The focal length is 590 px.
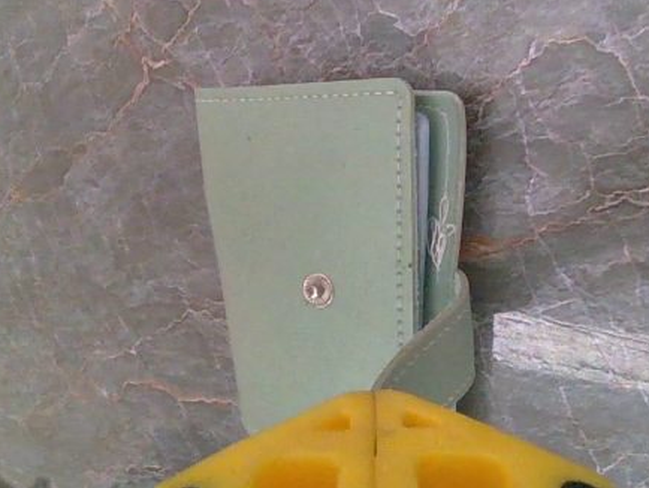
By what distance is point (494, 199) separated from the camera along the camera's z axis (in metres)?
0.14

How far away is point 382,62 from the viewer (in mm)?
147

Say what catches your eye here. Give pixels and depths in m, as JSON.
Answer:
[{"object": "tucked card", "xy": [440, 217], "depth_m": 0.135}]

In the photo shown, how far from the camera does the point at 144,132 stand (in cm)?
21.4

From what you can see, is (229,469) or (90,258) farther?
(90,258)

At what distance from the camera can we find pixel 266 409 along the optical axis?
181 mm

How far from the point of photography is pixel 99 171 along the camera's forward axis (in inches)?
9.37

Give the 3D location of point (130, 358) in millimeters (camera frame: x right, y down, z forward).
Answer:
(-82, 48, 263)

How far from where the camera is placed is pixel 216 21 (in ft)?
0.58

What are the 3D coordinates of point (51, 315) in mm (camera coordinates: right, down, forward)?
(-131, 33, 296)

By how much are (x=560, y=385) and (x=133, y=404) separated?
19.6cm

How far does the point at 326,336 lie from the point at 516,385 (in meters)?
0.05

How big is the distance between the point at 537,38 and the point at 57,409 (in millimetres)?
301

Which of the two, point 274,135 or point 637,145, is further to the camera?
point 274,135

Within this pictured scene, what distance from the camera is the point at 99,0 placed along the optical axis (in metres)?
0.21

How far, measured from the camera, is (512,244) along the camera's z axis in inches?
5.51

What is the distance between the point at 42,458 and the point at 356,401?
0.33 m

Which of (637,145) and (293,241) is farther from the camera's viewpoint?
(293,241)
